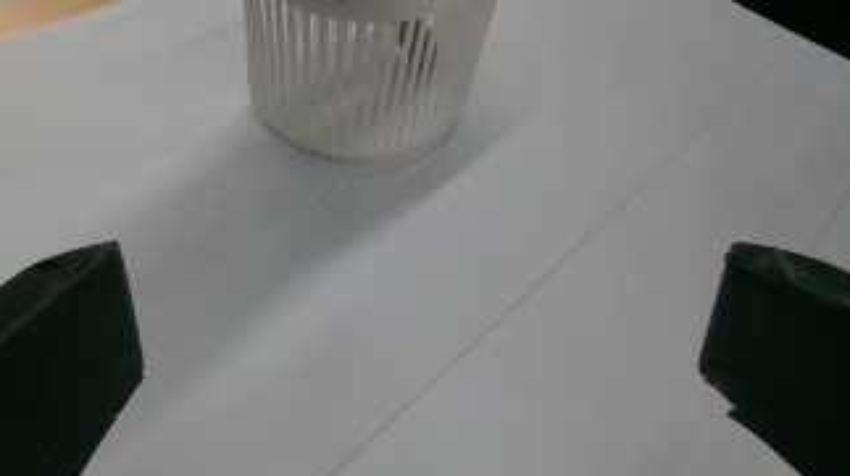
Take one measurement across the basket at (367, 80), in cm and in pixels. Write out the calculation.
True size ≈ 11.5 cm
Opposite edges: (248, 80), (472, 80)
Size in pixels = 472 − 248 = 224 px
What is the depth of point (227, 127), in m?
0.303
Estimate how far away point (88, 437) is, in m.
0.075
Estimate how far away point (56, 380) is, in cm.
6.9
